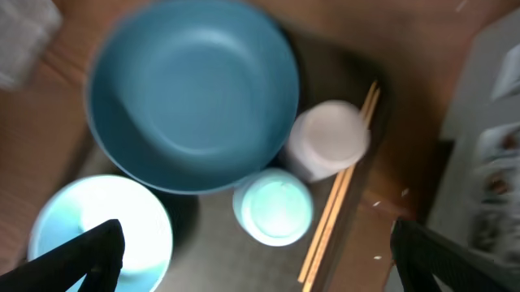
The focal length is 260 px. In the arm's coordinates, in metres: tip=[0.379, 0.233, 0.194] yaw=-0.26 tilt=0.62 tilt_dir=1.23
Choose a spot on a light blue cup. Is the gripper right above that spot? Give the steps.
Light blue cup: at (273, 206)
Where the gripper would land: (250, 216)
Error right in the image ≈ 0.018 m
Error up in the image ≈ 0.008 m
Image right, in the arm's axes = (cos(yaw), sin(yaw)) = (cos(-0.26), sin(-0.26)) = (0.966, -0.257)
Image up, in the arm's axes = (-sin(yaw), cos(yaw)) = (0.257, 0.966)
Move = error right × image right + error up × image up = 0.018 × (0.966, -0.257) + 0.008 × (0.257, 0.966) = (0.019, 0.003) m
New position = tip + move = (0.379, 0.233) + (0.019, 0.003) = (0.398, 0.236) m
Length of the move = √(0.019² + 0.003²) = 0.019 m
Lined up (within 0.02 m)? 0.019 < 0.02, so yes
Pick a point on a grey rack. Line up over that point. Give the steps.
Grey rack: at (496, 146)
Where the gripper would land: (250, 216)
Error right in the image ≈ 0.231 m
Error up in the image ≈ 0.062 m
Image right, in the arm's axes = (cos(yaw), sin(yaw)) = (cos(-0.26), sin(-0.26)) = (0.966, -0.257)
Image up, in the arm's axes = (-sin(yaw), cos(yaw)) = (0.257, 0.966)
Move = error right × image right + error up × image up = 0.231 × (0.966, -0.257) + 0.062 × (0.257, 0.966) = (0.239, 0.001) m
New position = tip + move = (0.379, 0.233) + (0.239, 0.001) = (0.618, 0.234) m
Length of the move = √(0.239² + 0.001²) = 0.239 m
Lined up before moving (within 0.02 m)? 0.239 ≥ 0.02, so no
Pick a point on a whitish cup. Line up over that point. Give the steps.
Whitish cup: at (330, 139)
Where the gripper would land: (250, 216)
Error right in the image ≈ 0.066 m
Error up in the image ≈ 0.063 m
Image right, in the arm's axes = (cos(yaw), sin(yaw)) = (cos(-0.26), sin(-0.26)) = (0.966, -0.257)
Image up, in the arm's axes = (-sin(yaw), cos(yaw)) = (0.257, 0.966)
Move = error right × image right + error up × image up = 0.066 × (0.966, -0.257) + 0.063 × (0.257, 0.966) = (0.080, 0.044) m
New position = tip + move = (0.379, 0.233) + (0.080, 0.044) = (0.459, 0.277) m
Length of the move = √(0.080² + 0.044²) = 0.091 m
Lined up before moving (within 0.02 m)? 0.091 ≥ 0.02, so no
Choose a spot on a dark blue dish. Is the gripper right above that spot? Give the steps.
Dark blue dish: at (191, 96)
Where the gripper would land: (250, 216)
Error right in the image ≈ -0.067 m
Error up in the image ≈ 0.127 m
Image right, in the arm's axes = (cos(yaw), sin(yaw)) = (cos(-0.26), sin(-0.26)) = (0.966, -0.257)
Image up, in the arm's axes = (-sin(yaw), cos(yaw)) = (0.257, 0.966)
Move = error right × image right + error up × image up = -0.067 × (0.966, -0.257) + 0.127 × (0.257, 0.966) = (-0.032, 0.140) m
New position = tip + move = (0.379, 0.233) + (-0.032, 0.140) = (0.347, 0.373) m
Length of the move = √((-0.032)² + 0.140²) = 0.144 m
Lined up (within 0.02 m)? 0.144 ≥ 0.02, so no
